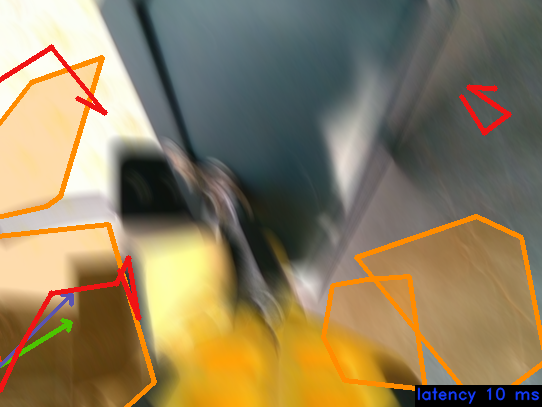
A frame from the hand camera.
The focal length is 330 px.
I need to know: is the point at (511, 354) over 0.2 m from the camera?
No.
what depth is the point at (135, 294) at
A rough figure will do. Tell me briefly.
About 0.12 m.
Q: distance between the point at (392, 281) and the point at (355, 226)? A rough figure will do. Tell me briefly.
Just about 0.07 m.
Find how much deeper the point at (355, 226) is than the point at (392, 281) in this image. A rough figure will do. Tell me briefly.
Depth difference is 0.06 m.
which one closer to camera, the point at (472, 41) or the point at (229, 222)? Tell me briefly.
That would be the point at (229, 222).
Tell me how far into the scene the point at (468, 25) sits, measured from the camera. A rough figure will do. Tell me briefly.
Maybe 0.16 m.
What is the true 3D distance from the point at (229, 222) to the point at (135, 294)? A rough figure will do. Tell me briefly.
0.05 m or so.
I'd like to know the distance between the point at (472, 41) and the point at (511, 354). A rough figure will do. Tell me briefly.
Around 0.14 m.
